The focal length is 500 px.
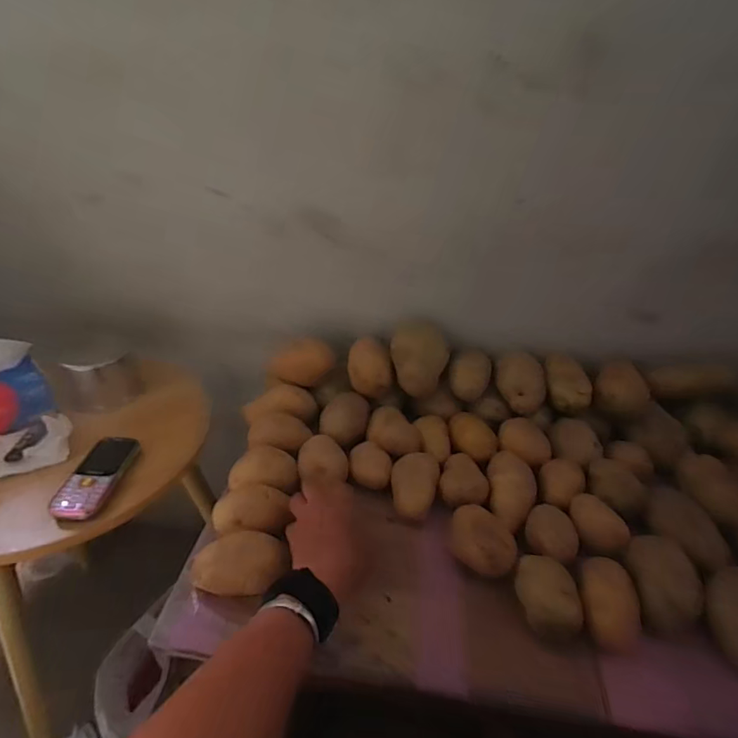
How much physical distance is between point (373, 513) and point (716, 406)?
0.522 meters

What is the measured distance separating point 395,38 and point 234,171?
0.277 m

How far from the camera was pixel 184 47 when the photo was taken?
0.635 m

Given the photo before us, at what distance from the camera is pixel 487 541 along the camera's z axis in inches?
19.88

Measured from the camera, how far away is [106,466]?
0.587 metres

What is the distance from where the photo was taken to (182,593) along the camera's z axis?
1.627ft

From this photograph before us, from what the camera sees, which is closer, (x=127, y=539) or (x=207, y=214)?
(x=207, y=214)

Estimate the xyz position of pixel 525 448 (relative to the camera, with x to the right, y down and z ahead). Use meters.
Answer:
(0.205, 0.104, 0.652)

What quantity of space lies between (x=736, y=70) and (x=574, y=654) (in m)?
0.640

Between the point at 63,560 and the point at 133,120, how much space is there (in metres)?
0.865

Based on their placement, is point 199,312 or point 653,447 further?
point 199,312

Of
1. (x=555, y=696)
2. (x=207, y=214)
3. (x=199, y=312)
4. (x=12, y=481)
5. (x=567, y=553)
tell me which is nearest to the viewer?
(x=555, y=696)

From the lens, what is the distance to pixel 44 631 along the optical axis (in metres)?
0.986

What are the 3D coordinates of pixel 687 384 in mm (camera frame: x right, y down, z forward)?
(471, 23, 734)

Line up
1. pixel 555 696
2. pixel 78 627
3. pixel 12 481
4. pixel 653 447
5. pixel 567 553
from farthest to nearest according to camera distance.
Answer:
1. pixel 78 627
2. pixel 653 447
3. pixel 12 481
4. pixel 567 553
5. pixel 555 696

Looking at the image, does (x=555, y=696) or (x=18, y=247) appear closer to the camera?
(x=555, y=696)

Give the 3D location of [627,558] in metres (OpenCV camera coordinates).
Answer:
(0.267, 0.196, 0.513)

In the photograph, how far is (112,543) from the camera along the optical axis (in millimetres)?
1050

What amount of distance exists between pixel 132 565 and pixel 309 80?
3.234 ft

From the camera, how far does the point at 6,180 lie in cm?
75.7

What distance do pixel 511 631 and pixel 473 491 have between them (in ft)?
0.477

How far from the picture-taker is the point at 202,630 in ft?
1.556

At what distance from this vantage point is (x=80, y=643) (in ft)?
3.281
